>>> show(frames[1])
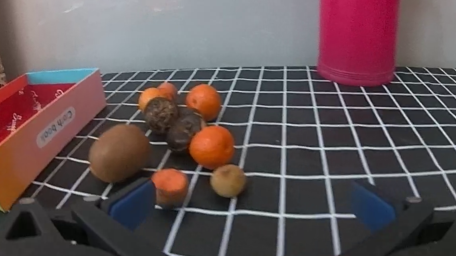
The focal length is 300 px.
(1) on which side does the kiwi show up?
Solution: left
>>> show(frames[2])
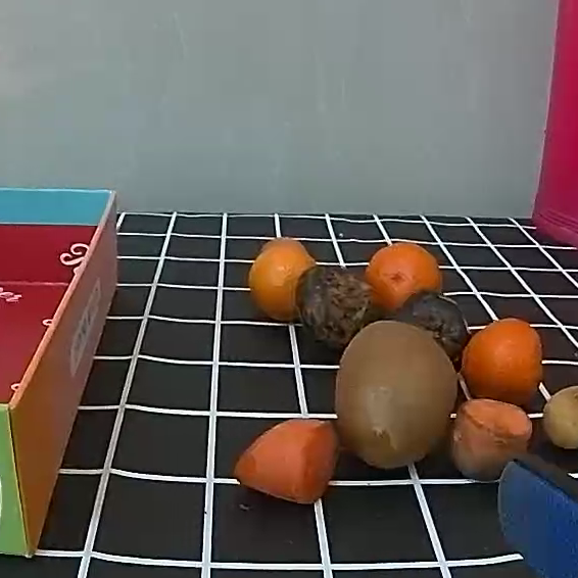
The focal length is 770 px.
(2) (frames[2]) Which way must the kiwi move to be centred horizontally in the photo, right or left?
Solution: left
